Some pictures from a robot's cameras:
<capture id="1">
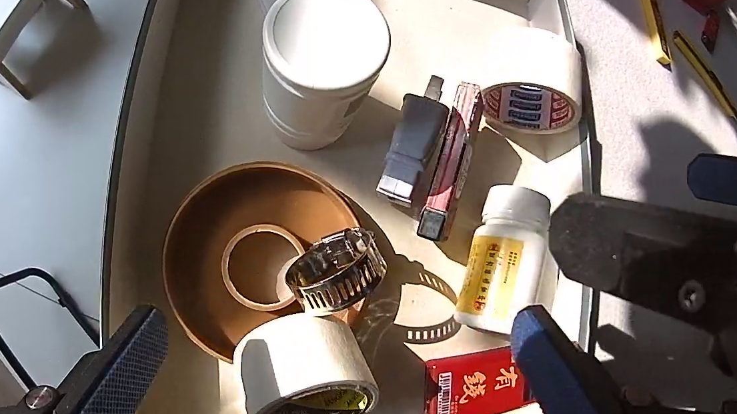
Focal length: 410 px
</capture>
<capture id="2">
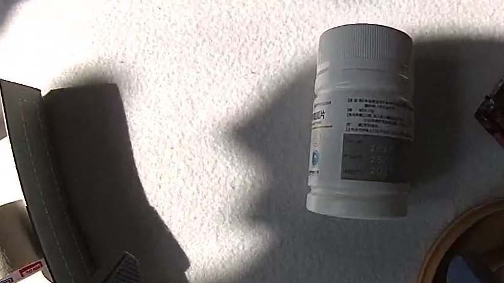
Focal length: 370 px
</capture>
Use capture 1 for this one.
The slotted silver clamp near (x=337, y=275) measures 3 centimetres across.
